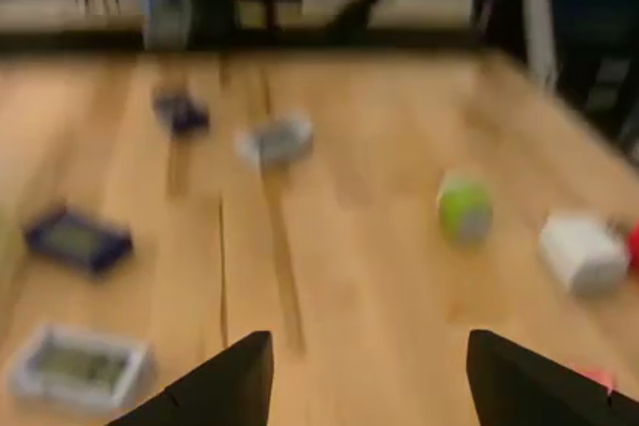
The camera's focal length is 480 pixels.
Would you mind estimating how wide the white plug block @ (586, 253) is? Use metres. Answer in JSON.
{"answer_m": 0.062}
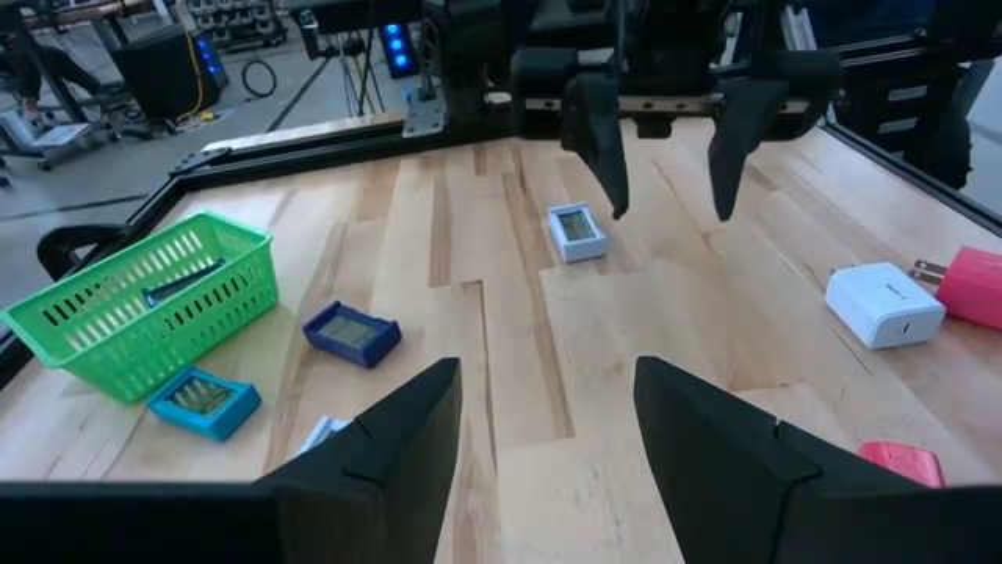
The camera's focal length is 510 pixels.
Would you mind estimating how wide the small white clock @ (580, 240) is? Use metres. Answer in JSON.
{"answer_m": 0.037}
